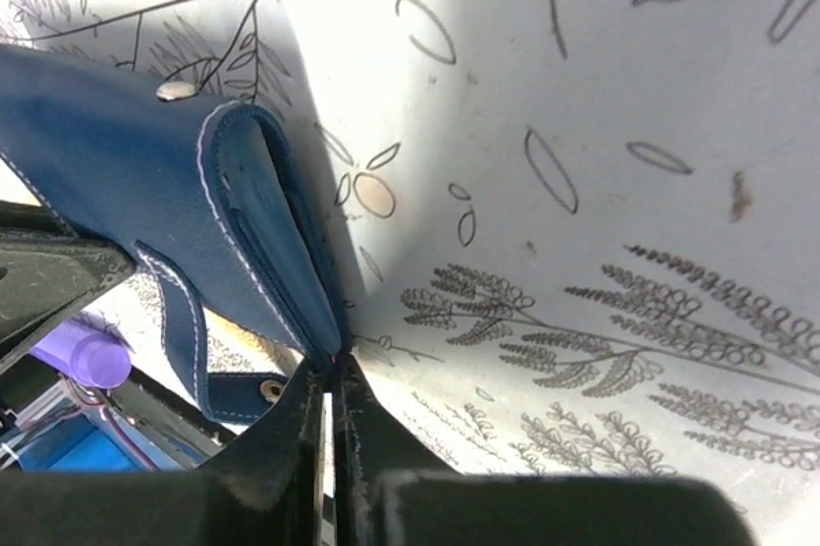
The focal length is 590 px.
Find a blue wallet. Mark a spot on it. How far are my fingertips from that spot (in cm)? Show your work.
Where the fingertips would meet: at (328, 365), depth ~ 14.9 cm
Blue wallet: at (158, 169), depth ~ 11.0 cm
Forward = object depth - fingertip depth = 11.0 - 14.9 = -3.9 cm
Right of the fingertips ~ -3.2 cm
Down from the fingertips ~ -4.1 cm
Total distance = sqrt(forward**2 + right**2 + down**2) = sqrt((-3.9)**2 + (-3.2)**2 + (-4.1)**2) = 6.5 cm
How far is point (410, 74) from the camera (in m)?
0.083
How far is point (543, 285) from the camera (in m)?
0.092
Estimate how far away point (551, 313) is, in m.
0.095
